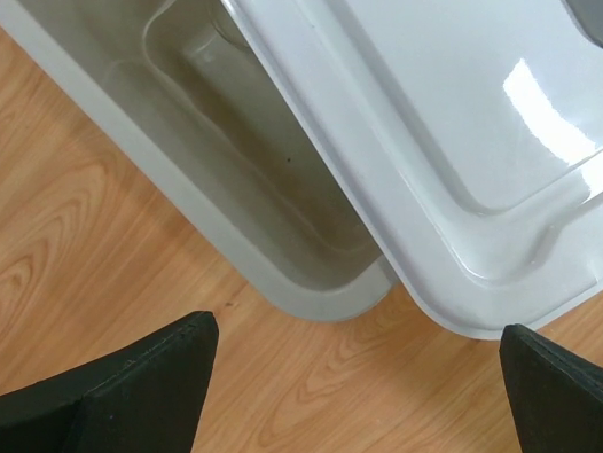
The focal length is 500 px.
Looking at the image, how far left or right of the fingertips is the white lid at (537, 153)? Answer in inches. Right 2.3 in
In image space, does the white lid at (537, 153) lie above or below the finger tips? Above
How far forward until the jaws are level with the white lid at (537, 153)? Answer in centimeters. 4.9 cm
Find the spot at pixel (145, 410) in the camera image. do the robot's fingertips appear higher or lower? Higher
